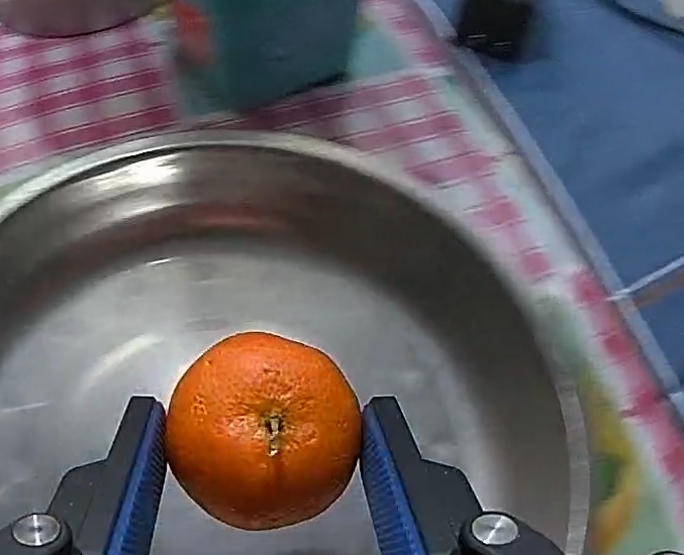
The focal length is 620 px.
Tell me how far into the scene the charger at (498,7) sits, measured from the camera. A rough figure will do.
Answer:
about 28 cm
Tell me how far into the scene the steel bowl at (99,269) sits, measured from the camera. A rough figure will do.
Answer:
about 22 cm
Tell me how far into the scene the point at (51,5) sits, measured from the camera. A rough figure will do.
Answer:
about 27 cm
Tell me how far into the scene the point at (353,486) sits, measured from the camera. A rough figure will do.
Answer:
about 20 cm
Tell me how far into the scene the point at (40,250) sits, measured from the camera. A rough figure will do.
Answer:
about 20 cm
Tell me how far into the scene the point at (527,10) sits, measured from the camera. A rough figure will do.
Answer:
about 28 cm
